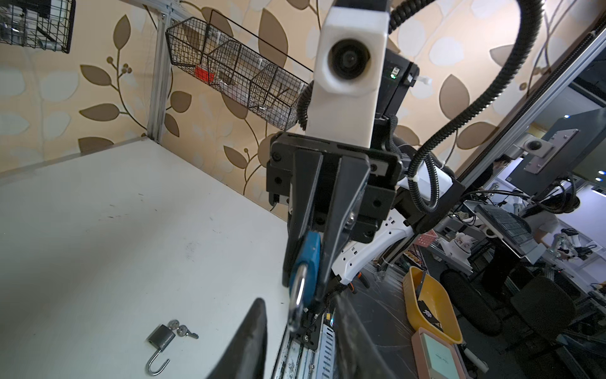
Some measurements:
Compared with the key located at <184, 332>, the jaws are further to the right in the image.
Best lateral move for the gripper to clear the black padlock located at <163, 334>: right.
